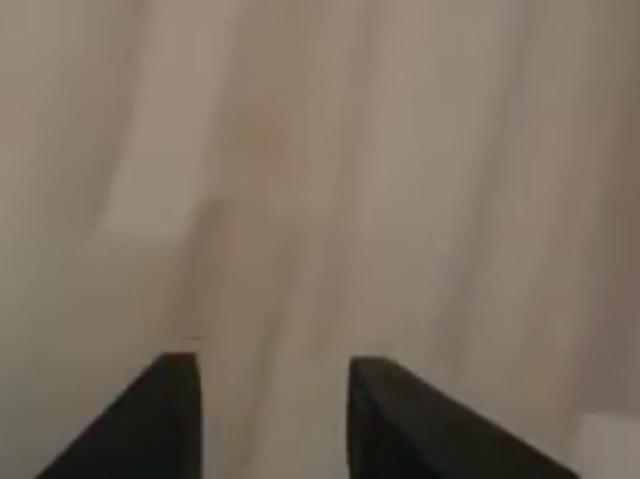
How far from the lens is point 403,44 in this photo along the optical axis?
0.804ft

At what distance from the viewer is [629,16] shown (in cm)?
24.5

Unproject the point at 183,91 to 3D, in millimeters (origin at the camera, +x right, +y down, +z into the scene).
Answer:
(-34, -37, 245)

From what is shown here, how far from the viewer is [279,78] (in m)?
0.245

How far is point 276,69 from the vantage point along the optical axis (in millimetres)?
245

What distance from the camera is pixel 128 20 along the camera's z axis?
24.7 centimetres

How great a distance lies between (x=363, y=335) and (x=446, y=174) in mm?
43

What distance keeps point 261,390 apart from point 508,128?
0.085 metres

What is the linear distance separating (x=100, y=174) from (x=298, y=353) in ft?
0.214

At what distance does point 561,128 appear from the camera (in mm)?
243

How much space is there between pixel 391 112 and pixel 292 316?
0.178ft

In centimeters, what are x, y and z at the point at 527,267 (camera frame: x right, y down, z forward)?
(4.7, 0.6, 24.0)

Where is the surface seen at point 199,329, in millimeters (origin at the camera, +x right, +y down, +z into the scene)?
(-30, 22, 240)

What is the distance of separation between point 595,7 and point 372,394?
0.173 metres

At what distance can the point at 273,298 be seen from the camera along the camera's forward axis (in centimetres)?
24.0

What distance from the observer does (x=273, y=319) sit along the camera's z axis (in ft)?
0.787

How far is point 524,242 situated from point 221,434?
0.276ft

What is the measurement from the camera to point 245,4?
0.809ft
